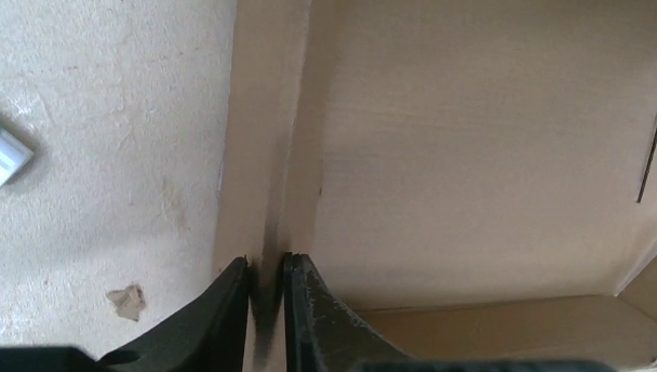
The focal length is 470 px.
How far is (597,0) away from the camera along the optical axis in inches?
9.75

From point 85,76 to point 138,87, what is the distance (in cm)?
1.9

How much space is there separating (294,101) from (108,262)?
0.361 ft

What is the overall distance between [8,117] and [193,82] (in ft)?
0.218

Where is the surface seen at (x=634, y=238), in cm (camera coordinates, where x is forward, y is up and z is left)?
(30.6, -3.3, -19.3)

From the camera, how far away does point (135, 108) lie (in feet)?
0.565

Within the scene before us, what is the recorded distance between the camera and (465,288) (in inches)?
10.12

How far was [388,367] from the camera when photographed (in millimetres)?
35

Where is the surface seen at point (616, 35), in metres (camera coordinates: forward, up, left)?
(0.259, 0.081, -0.154)

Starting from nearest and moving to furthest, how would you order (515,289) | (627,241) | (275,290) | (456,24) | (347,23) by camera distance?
1. (275,290)
2. (347,23)
3. (456,24)
4. (515,289)
5. (627,241)

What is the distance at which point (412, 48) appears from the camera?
0.209m

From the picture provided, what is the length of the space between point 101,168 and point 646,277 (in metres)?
0.332

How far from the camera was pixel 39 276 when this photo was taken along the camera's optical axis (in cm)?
17.1

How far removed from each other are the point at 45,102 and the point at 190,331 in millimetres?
119

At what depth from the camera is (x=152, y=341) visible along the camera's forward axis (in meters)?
0.082

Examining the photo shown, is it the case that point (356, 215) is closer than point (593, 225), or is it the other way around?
point (356, 215)

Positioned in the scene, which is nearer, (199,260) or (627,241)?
(199,260)

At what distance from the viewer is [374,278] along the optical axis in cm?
23.0

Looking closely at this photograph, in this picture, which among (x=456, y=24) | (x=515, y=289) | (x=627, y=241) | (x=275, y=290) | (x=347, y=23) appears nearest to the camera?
(x=275, y=290)

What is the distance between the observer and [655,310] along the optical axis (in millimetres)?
301

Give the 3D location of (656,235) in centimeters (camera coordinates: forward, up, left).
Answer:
(31.4, -3.2, -21.1)

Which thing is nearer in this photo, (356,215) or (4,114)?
(4,114)

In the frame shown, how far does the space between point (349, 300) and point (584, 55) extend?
0.580ft
